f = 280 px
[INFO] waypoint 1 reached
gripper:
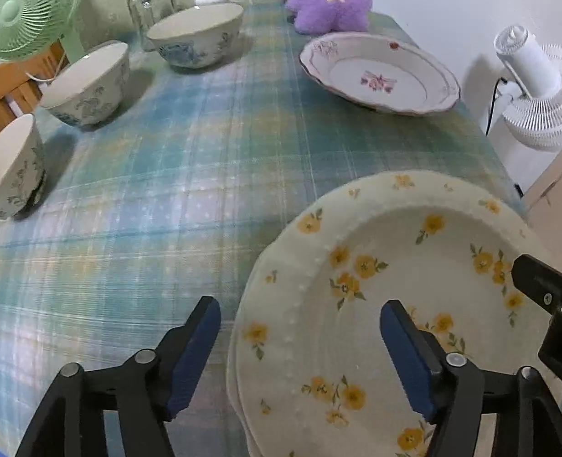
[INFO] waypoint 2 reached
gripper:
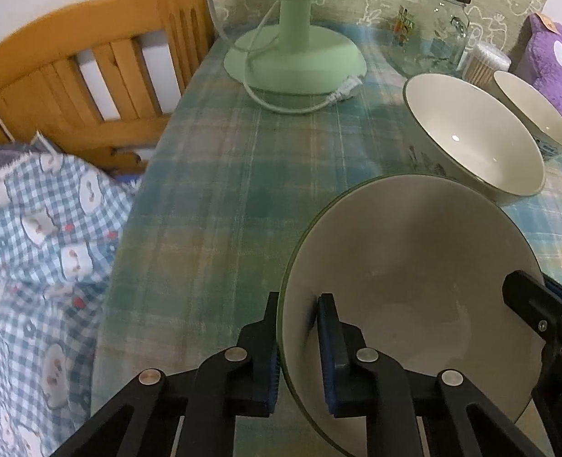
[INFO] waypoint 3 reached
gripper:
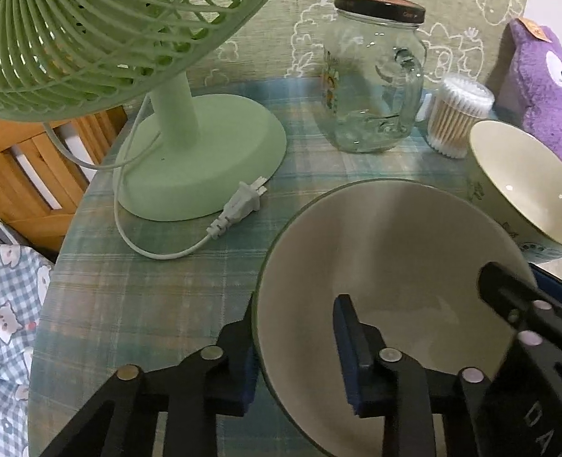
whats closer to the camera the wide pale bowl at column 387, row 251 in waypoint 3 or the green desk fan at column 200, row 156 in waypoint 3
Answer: wide pale bowl
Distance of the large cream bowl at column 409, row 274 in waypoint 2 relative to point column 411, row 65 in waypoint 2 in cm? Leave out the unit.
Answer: 27.7
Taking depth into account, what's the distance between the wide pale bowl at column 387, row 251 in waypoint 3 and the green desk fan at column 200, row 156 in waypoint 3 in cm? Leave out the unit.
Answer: 16.1
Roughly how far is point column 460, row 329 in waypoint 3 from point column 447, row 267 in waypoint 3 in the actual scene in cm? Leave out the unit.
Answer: 3.6
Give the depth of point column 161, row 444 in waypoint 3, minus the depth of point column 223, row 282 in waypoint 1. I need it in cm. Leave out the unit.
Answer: -6.4
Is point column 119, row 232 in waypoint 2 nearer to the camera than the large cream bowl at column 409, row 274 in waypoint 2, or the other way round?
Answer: large cream bowl at column 409, row 274 in waypoint 2
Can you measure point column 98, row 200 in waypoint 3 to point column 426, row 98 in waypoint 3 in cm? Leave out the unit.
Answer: 33.3
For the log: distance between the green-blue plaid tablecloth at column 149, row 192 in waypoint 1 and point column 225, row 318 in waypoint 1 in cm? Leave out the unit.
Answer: 12.5
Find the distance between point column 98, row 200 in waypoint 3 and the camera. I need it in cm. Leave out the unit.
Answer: 22.3
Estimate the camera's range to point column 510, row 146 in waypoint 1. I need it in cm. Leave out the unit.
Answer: 74.3
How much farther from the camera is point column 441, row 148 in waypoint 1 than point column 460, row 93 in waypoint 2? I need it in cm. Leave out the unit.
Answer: 4.4
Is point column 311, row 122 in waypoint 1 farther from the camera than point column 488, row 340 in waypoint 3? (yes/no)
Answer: Yes
